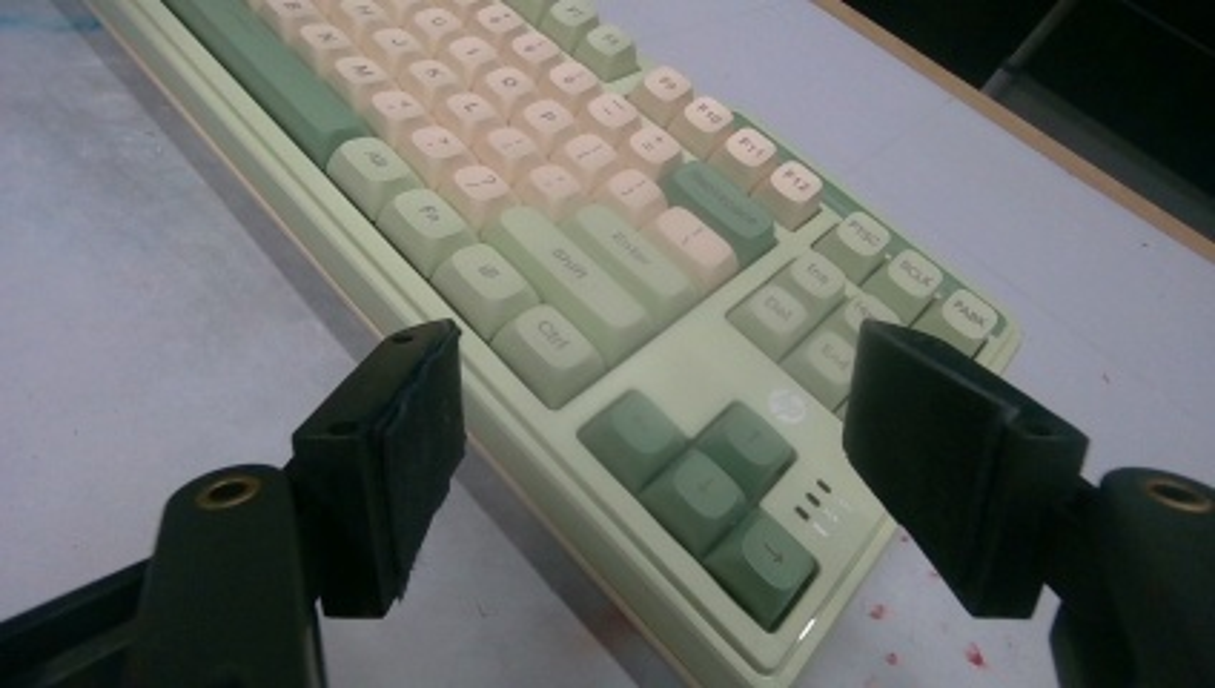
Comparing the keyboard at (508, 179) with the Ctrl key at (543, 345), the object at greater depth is the keyboard.
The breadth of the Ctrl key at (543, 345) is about 23 mm.
